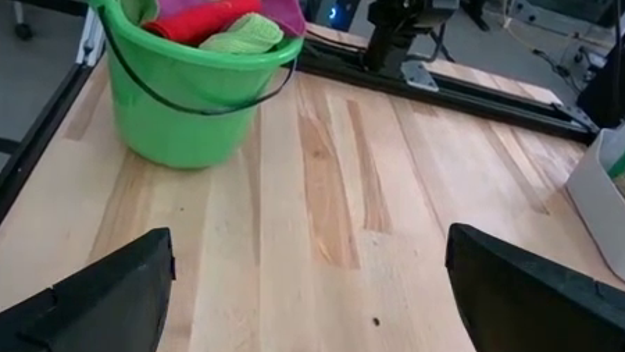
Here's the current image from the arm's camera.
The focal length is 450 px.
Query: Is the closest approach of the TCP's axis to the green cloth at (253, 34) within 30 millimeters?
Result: no
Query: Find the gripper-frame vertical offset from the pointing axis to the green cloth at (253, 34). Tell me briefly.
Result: You'd move 3.6 centimeters up.
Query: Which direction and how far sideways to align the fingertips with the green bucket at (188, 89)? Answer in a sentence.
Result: The left-right offset of the green bucket at (188, 89) with respect to the end effector is 7.5 centimeters left.
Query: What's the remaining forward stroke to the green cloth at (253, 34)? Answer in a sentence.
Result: The forward offset of the green cloth at (253, 34) from the gripper's fingertips along the gripper's axis is 23.9 centimeters.
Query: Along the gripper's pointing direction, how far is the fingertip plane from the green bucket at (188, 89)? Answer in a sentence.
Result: The along-axis distance from the fingertips to the green bucket at (188, 89) works out to 22.5 centimeters.
